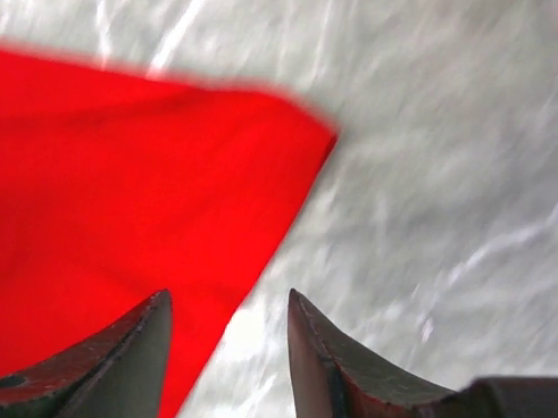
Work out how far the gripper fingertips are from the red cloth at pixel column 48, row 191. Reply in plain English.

I estimate 14.4 centimeters.

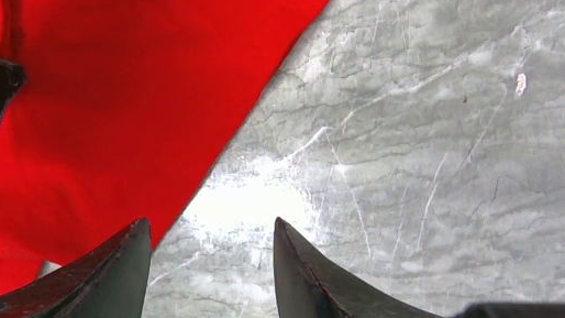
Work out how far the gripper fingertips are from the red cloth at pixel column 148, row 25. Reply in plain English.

I estimate 13.7 centimeters.

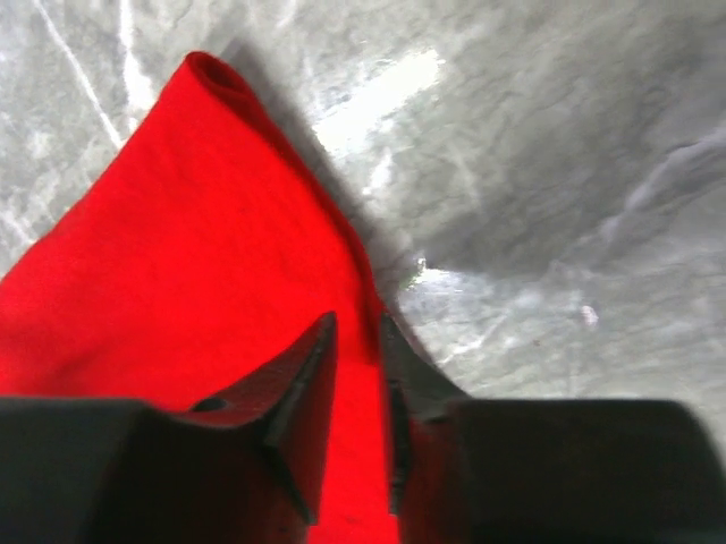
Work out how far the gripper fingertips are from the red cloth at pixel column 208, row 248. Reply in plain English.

I estimate 8.3 centimeters.

